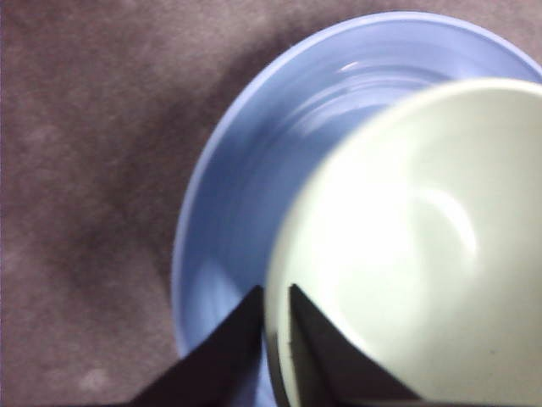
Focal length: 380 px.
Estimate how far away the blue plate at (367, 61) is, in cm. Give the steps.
Real size ≈ 14.3 cm
Opposite edges: (174, 249), (469, 24)
Size in pixels = √((469 - 174)² + (249 - 24)²) = 371 px
Distance = focal length × real size / size in pixels = 380 × 14.3 / 371 = 14.6 cm
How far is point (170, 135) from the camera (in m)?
0.150
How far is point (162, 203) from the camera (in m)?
0.149
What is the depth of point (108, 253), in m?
0.144
